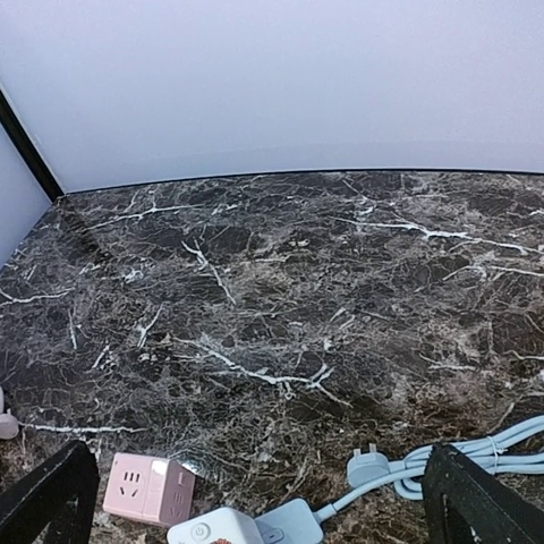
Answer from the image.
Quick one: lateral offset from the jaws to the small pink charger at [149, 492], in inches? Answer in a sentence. Seen from the wrist camera, the small pink charger at [149, 492] is offset from the fingertips by 4 inches left.
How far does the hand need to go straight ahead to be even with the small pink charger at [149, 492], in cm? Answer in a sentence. In the pointing direction, the distance still to close between the jaws and the small pink charger at [149, 492] is 11 centimetres.
